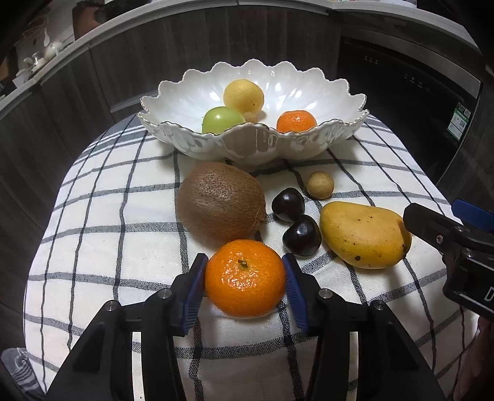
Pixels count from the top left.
> Grasp planning: width of the kiwi? Measure in centimeters.
6 centimeters
> From where the camera stands, is the white scalloped bowl or the tangerine at x=244, y=280 closer?
the tangerine
> From where this photo was taken, how far away is the kiwi? Measure in centimeters.
11 centimeters
